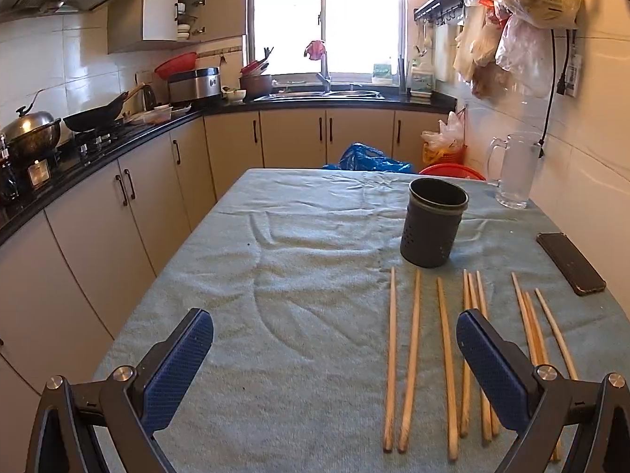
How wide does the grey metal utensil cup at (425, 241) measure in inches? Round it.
Maybe 3in.
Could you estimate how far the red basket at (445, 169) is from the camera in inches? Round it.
Its depth is about 41in.
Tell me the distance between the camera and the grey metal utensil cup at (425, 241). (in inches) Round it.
I'd say 14in.
